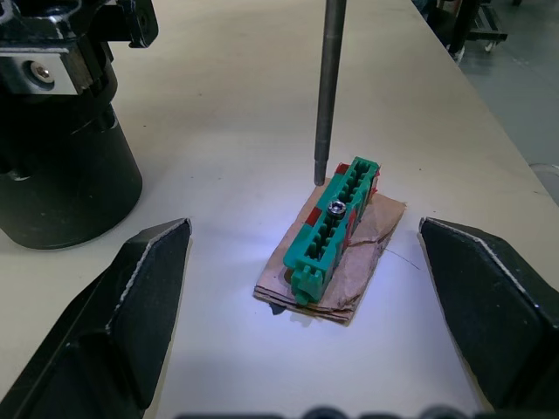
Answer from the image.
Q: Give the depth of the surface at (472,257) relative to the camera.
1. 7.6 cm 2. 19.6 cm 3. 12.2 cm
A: 1
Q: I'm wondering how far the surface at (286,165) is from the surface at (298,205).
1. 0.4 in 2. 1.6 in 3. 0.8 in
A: 3
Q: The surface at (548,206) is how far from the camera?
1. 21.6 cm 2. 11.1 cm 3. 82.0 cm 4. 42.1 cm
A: 2
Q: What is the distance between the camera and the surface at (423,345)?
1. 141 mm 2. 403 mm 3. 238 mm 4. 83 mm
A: 4
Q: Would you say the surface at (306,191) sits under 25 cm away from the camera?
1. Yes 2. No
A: 1
